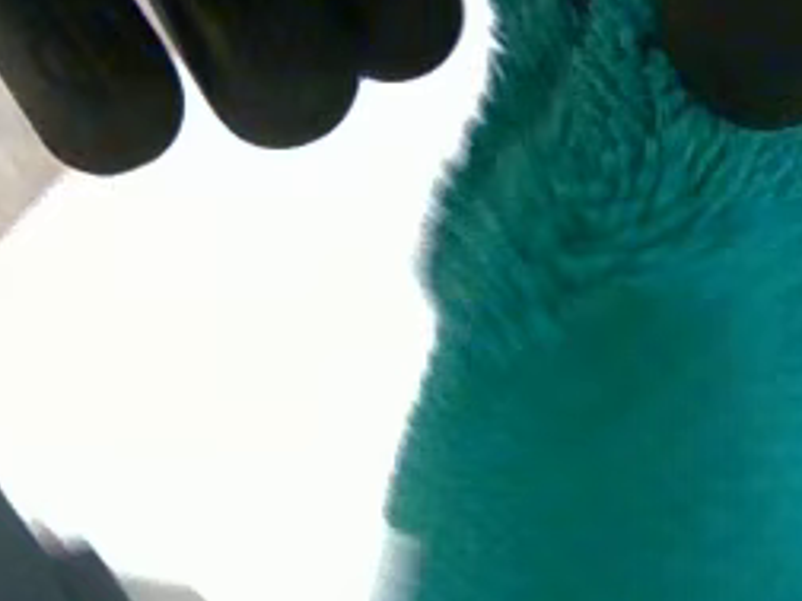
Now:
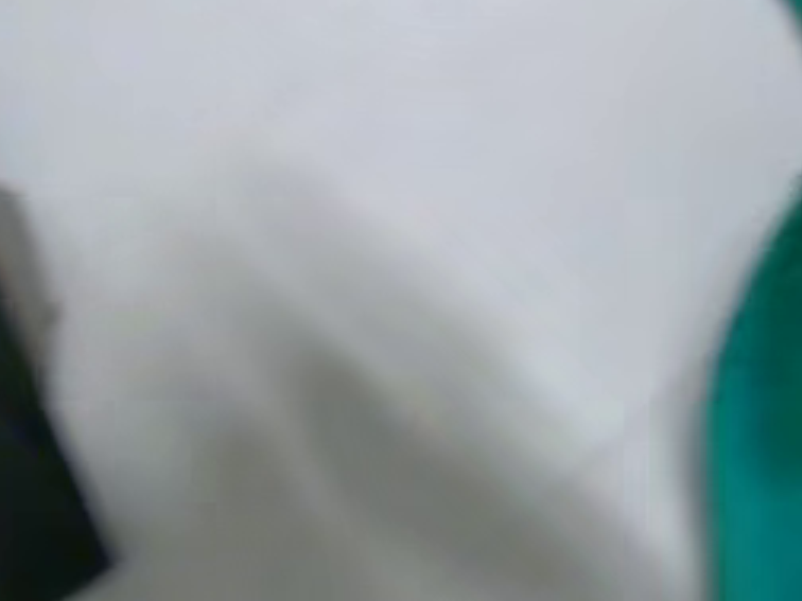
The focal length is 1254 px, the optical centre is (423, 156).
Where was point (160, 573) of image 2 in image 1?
out of view
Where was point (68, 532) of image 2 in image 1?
out of view
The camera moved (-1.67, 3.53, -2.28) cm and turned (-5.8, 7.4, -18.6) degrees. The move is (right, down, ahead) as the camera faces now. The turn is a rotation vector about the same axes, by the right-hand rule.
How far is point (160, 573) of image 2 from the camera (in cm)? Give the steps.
Match in image 1: out of view, so can't triangulate
Depth by eye ≈ 23.5 cm
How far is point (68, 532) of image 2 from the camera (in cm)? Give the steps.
Match in image 1: out of view, so can't triangulate
Depth by eye ≈ 24.1 cm
